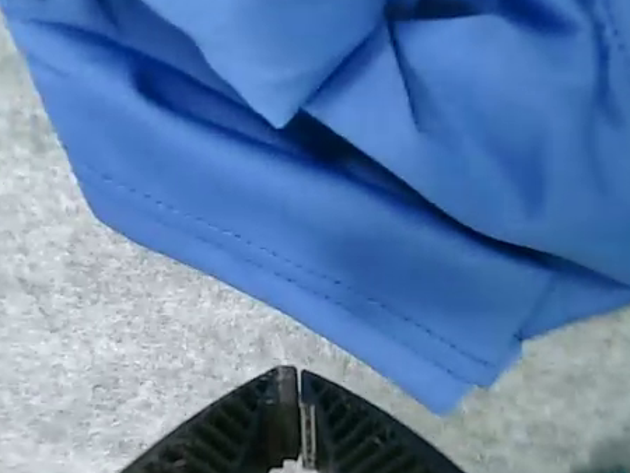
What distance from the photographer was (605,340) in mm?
154

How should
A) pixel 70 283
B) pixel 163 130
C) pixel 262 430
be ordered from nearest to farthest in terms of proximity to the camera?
pixel 262 430 → pixel 163 130 → pixel 70 283

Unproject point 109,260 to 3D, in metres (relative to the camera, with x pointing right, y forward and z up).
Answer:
(-0.049, 0.155, -0.006)

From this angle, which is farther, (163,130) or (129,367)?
(129,367)

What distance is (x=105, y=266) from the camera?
0.155m

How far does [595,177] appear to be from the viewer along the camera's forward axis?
12.0 centimetres

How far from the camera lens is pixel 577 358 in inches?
6.15

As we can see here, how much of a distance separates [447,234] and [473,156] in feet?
0.071

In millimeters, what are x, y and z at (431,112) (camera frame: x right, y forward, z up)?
(21, 113, 22)

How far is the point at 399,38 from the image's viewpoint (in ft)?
0.366

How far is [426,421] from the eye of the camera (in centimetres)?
16.3

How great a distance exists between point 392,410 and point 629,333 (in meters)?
0.061

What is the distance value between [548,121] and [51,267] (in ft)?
0.383

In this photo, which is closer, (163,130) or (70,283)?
(163,130)

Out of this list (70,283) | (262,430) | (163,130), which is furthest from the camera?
(70,283)

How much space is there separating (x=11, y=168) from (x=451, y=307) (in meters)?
0.105

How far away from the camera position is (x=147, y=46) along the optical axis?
128 mm

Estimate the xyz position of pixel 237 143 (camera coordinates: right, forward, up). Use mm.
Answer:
(-16, 129, 19)

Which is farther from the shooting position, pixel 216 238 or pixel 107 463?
pixel 107 463

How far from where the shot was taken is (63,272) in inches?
6.14

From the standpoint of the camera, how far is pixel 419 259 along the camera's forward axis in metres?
0.134

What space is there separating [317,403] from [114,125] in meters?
0.070
